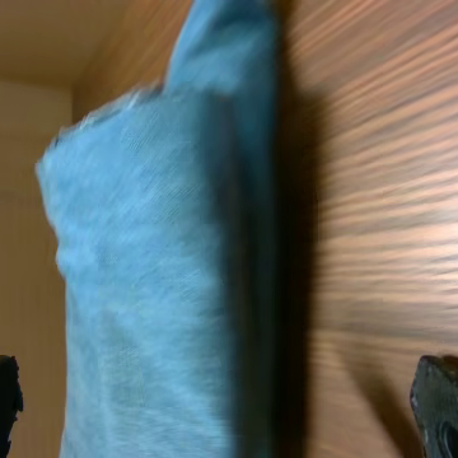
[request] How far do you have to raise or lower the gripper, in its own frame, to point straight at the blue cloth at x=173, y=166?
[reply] It's 3.7 cm up in the gripper's frame.
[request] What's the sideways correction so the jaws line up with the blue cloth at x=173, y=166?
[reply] It's 1.3 cm to the left.
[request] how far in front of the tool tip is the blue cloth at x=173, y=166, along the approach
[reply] That'd be 4.2 cm.
